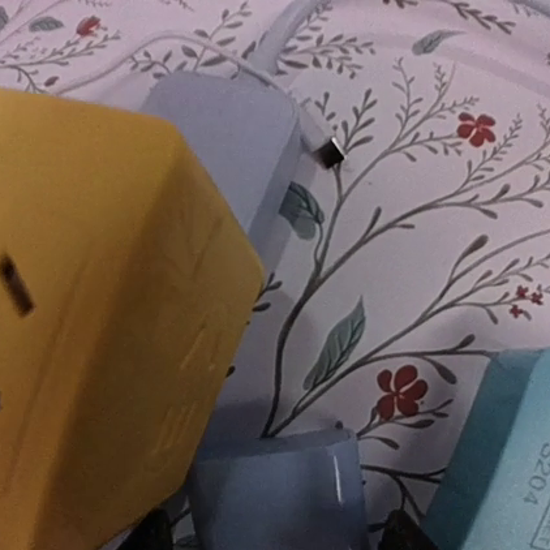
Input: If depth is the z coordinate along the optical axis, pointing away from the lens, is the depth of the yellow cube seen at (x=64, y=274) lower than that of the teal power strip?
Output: yes
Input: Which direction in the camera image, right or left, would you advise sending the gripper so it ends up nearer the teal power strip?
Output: right
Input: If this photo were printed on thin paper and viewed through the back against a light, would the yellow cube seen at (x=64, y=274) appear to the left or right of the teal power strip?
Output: right
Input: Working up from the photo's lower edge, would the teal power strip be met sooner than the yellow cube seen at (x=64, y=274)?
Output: yes
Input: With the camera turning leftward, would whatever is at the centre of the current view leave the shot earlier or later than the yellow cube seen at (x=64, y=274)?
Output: earlier
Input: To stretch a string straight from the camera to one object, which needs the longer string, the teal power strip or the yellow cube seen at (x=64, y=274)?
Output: the teal power strip
